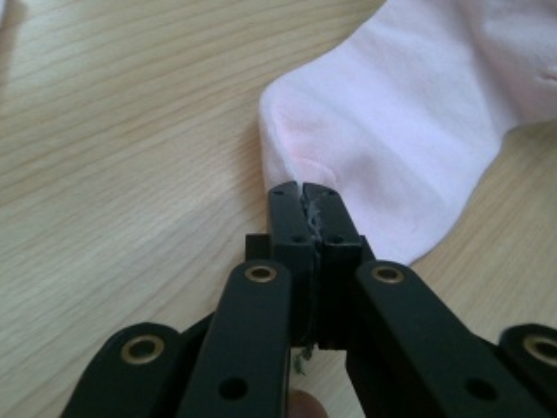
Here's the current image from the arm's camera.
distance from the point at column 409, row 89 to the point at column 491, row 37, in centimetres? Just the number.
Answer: 5.0
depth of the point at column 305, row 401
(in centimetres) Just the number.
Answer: 9.7
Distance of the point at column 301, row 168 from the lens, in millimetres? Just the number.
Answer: 115
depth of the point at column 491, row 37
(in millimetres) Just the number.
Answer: 174
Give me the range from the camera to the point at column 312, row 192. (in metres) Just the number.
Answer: 0.100
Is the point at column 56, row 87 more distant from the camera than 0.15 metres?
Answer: no
